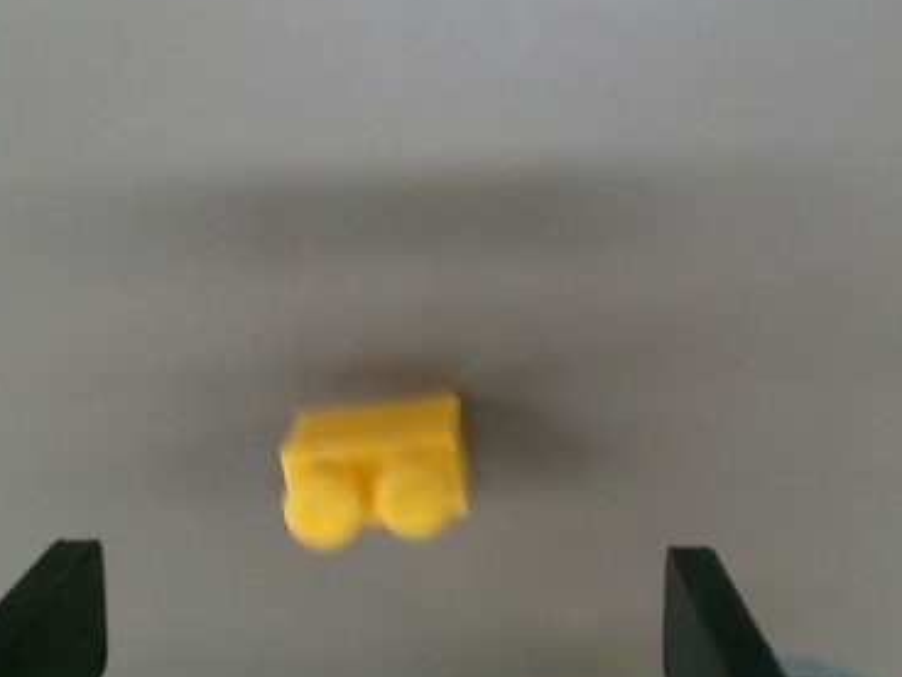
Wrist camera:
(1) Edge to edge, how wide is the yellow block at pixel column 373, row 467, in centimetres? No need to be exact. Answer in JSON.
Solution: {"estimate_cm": 6}
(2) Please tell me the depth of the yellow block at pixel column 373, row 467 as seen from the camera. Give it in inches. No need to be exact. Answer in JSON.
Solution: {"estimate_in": 13}
